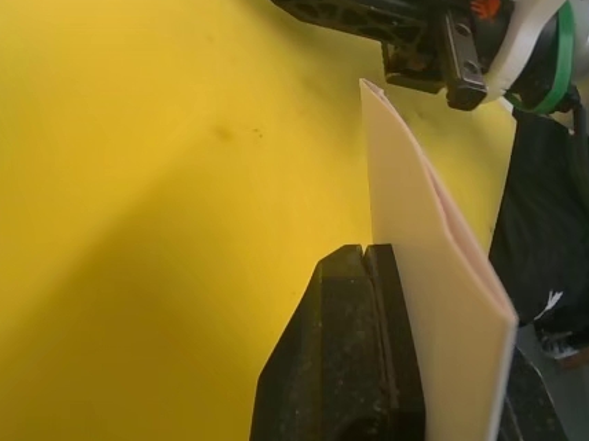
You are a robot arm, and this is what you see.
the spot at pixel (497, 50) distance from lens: 0.222m.
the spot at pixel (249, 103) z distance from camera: 0.215m.
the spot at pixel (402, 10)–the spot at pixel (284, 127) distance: 0.070m.
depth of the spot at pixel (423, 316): 0.063m.
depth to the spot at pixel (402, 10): 0.224m.
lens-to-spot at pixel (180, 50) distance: 0.204m.
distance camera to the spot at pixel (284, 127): 0.221m.
